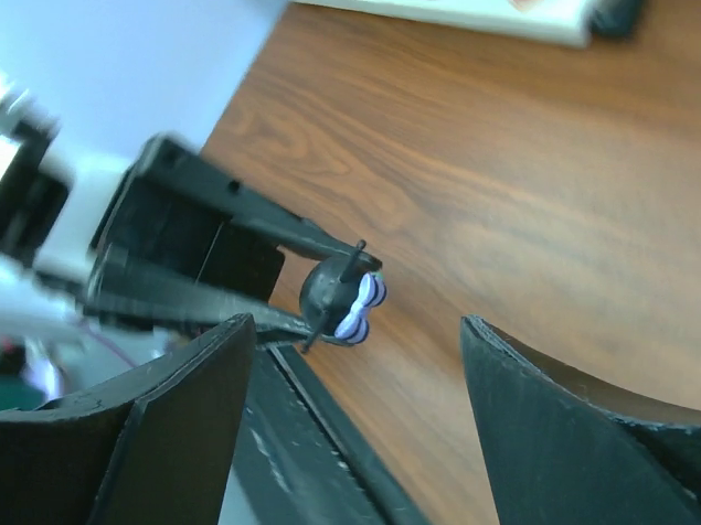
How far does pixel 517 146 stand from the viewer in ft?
1.153

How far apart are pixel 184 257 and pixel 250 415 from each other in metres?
0.276

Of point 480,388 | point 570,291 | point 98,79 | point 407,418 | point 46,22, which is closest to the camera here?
point 480,388

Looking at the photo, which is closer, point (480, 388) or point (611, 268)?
point (480, 388)

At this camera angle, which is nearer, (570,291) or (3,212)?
(3,212)

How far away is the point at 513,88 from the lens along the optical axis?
1.209ft

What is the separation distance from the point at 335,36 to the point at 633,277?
46.3 centimetres

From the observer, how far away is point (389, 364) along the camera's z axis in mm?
370

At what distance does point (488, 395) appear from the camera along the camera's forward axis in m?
0.114

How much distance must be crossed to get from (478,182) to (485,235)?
0.161 feet

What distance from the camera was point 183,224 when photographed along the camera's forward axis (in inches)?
8.98

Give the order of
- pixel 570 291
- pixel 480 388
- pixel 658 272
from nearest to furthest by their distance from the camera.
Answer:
pixel 480 388 → pixel 658 272 → pixel 570 291

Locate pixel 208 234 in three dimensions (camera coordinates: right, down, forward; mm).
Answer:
(-77, -15, 237)

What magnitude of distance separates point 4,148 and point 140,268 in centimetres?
6.8

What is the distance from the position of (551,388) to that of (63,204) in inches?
8.84

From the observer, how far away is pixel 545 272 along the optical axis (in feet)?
1.012

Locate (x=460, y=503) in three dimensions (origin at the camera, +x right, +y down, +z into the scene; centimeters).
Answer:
(7.8, 17.0, 30.0)

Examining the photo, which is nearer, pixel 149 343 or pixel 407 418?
pixel 407 418

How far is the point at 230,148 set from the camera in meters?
0.651

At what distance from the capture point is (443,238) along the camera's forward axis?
37.2cm

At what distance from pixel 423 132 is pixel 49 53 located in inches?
20.25

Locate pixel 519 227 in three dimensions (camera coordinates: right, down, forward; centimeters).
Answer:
(13.0, -2.7, 33.1)

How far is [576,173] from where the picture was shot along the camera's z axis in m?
0.314
